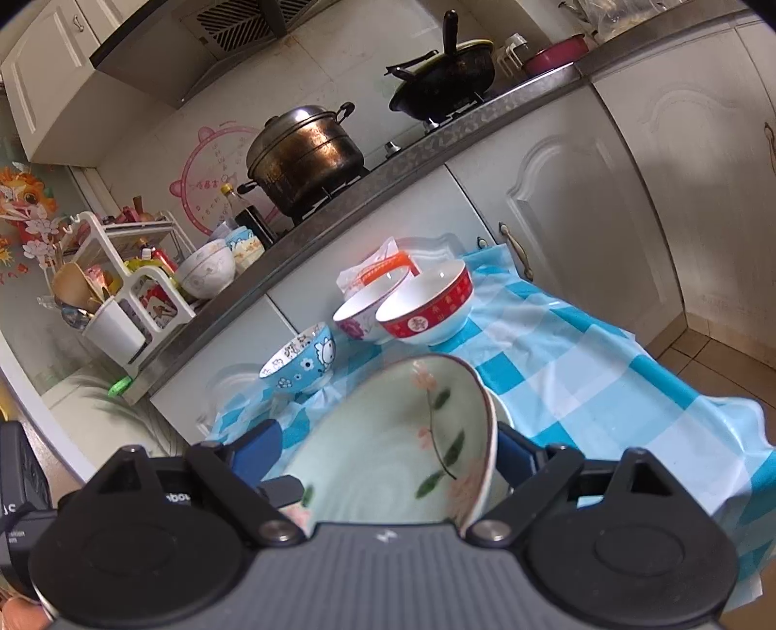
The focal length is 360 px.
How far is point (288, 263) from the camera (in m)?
0.572
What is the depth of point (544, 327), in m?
0.259
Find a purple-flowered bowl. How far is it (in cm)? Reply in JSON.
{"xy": [364, 315], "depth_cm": 41.2}
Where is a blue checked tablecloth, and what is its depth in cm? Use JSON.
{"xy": [582, 368], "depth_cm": 19.9}
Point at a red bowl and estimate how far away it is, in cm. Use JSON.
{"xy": [427, 310], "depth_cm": 31.7}
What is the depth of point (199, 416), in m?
0.669
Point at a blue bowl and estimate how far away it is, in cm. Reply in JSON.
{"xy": [301, 361], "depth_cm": 41.6}
